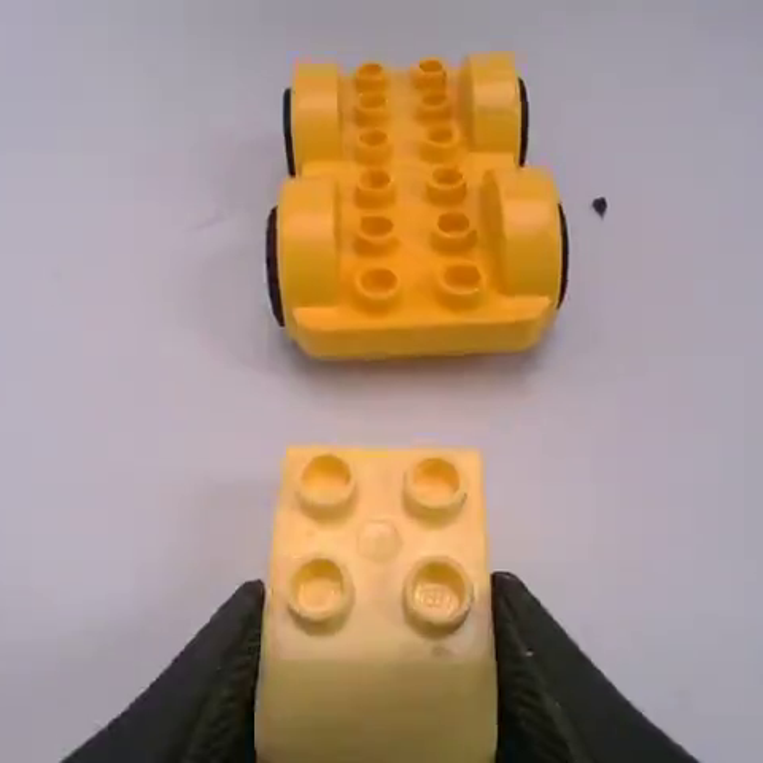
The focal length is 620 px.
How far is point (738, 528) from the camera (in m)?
0.116
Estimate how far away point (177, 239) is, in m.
0.169
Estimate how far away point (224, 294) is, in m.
0.156
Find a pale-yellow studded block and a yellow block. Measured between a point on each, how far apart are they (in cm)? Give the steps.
Pale-yellow studded block: pixel (379, 666), depth ≈ 8.2 cm
Yellow block: pixel (420, 245), depth ≈ 13.2 cm
Difference in the image plane ≈ 6.8 cm
Depth difference = 13.2 - 8.2 = 5.0 cm
Straight-line distance = sqrt(difference in the image plane^2 + depth difference^2) = sqrt(6.8^2 + 5.0^2) = 8.4 cm
